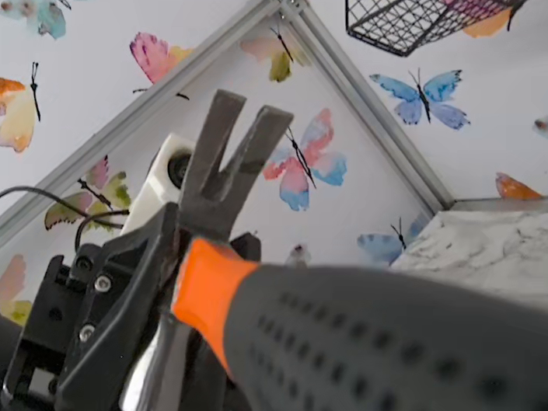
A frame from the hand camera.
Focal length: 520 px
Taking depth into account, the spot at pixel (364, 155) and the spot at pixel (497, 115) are 19 centimeters apart.
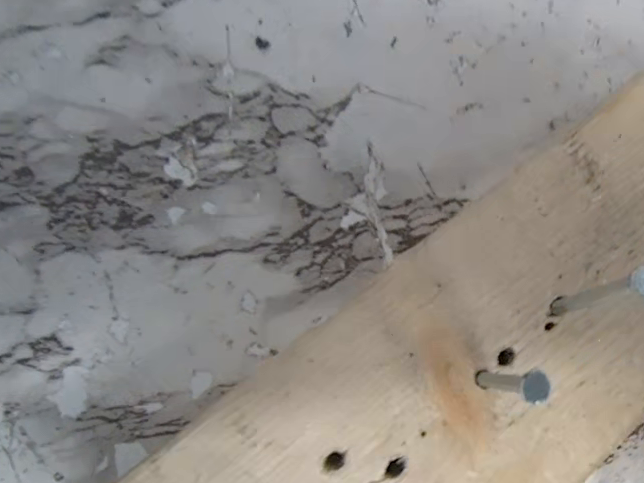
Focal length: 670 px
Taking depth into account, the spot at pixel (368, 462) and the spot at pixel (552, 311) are 6 centimeters apart.
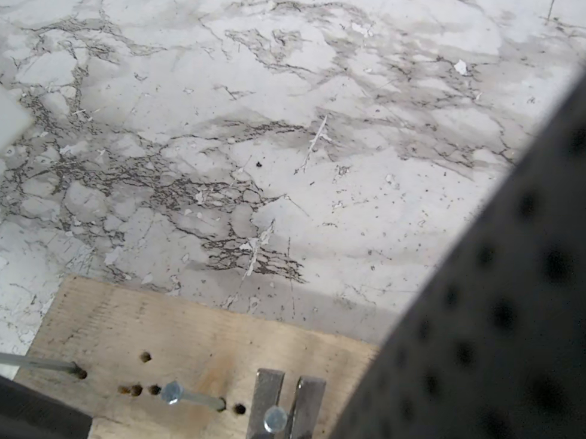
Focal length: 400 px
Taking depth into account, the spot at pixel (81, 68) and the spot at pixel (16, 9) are 13 centimeters apart.
